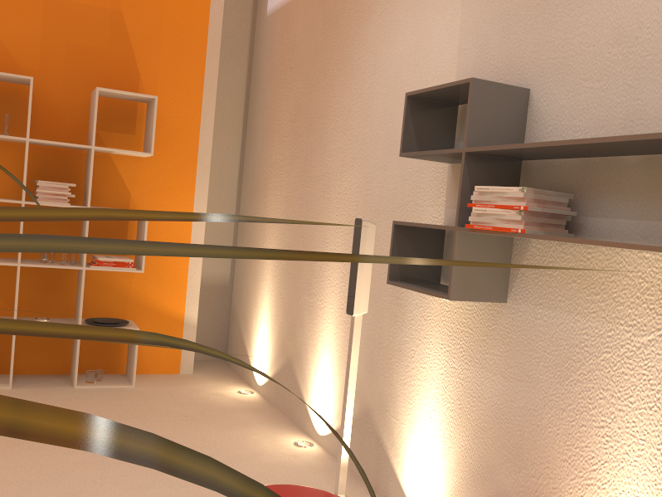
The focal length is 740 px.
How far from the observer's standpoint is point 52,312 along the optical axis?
5.25 m

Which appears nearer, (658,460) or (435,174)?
(658,460)

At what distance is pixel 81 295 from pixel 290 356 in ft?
4.78

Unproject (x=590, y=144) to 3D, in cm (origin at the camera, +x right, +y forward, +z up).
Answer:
(73, 204, 29)

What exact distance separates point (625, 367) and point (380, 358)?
1.58m

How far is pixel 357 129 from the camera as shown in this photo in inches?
158

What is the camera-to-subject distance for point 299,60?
4967mm

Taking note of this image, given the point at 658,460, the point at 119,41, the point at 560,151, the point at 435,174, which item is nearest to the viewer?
the point at 658,460

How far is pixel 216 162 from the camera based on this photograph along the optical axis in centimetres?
613

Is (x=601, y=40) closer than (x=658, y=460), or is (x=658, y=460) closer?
(x=658, y=460)

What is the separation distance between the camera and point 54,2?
16.7ft

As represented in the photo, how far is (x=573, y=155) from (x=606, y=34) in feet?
1.30

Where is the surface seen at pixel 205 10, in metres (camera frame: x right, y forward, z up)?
(-0.93, 5.50, 1.76)

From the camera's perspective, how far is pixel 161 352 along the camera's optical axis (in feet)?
18.3

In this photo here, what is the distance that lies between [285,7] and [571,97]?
129 inches

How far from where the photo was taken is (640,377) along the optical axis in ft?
6.90

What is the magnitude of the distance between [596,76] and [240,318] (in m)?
3.96

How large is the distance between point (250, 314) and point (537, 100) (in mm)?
3394

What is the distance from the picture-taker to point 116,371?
5451 mm

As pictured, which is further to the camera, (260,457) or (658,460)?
(260,457)

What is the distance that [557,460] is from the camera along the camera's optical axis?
2.40 meters

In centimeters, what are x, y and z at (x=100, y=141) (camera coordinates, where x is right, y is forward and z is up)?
(-163, 528, 76)

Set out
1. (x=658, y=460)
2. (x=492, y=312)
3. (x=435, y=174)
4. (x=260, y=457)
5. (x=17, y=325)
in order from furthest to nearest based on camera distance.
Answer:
1. (x=260, y=457)
2. (x=435, y=174)
3. (x=492, y=312)
4. (x=658, y=460)
5. (x=17, y=325)
